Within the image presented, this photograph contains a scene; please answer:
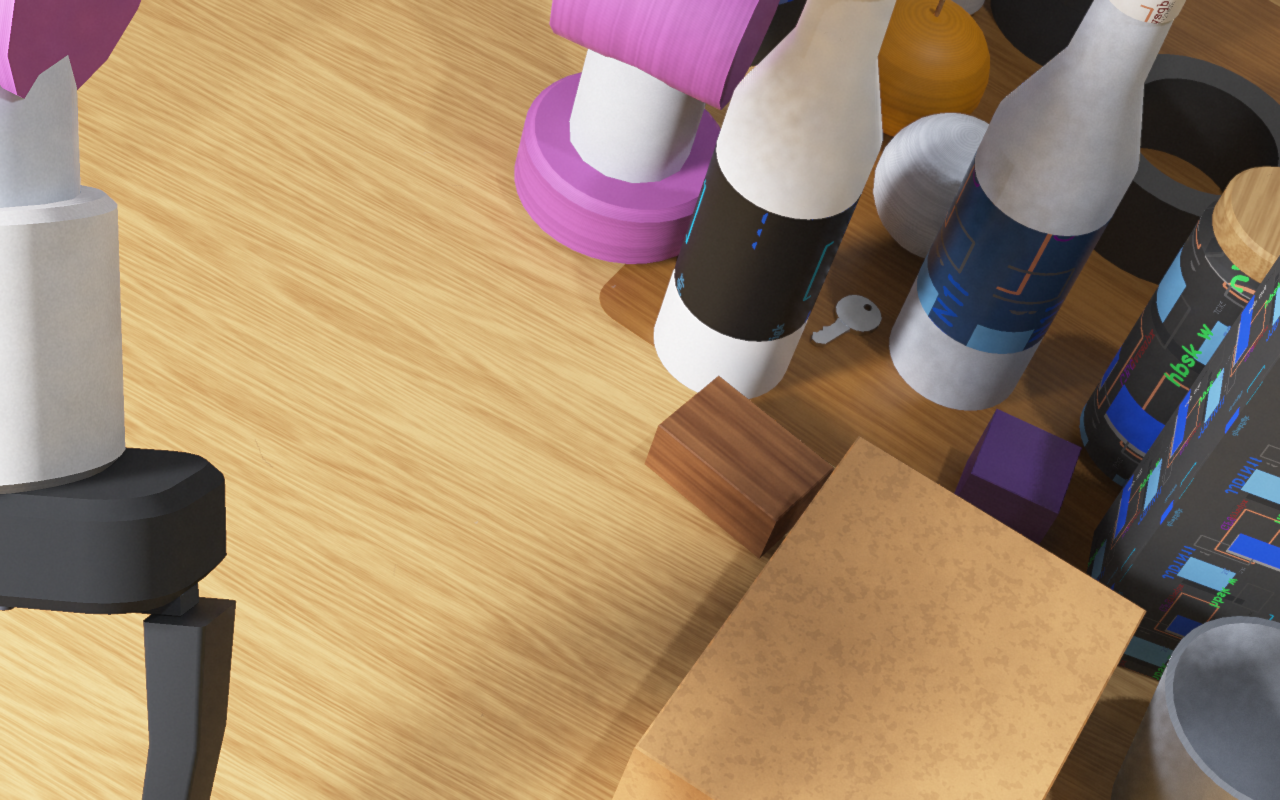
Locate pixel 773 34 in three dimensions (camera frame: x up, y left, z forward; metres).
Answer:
(0.176, -0.064, 1.012)

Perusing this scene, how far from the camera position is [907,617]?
74.4 centimetres

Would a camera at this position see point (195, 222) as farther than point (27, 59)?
Yes

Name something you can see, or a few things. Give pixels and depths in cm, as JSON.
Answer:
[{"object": "key", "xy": [849, 320], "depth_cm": 93.1}]

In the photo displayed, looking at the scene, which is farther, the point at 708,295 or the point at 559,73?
the point at 559,73

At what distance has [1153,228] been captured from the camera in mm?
967

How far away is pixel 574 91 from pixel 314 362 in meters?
0.178

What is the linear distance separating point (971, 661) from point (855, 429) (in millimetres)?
179

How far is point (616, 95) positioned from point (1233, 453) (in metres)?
0.295

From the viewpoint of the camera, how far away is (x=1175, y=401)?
0.856 metres

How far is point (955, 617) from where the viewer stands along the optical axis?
2.456 feet

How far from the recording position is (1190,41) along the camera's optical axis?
1.107 m

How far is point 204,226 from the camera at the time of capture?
0.891 meters

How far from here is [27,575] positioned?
1.688 feet

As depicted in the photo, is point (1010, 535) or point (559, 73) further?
point (559, 73)

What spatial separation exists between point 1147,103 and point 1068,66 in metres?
0.242

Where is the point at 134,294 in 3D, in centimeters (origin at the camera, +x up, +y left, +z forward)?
(4.3, 20.7, 86.2)

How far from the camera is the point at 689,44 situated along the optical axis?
0.831 metres
